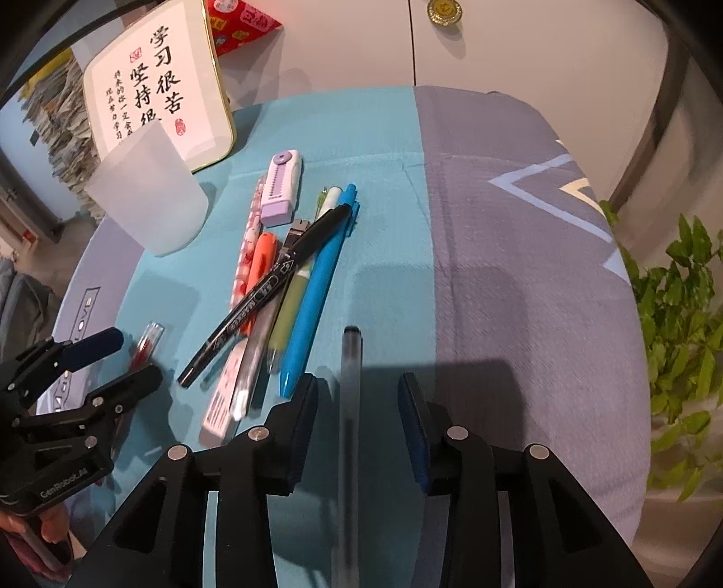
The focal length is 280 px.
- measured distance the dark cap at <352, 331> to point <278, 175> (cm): 13.5
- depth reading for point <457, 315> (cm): 13.8
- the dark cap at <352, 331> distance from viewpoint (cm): 14.0
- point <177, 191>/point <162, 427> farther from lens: point <177, 191>
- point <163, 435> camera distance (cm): 12.7
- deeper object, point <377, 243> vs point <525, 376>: point <377, 243>
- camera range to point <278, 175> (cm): 18.8
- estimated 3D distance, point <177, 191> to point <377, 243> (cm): 15.5
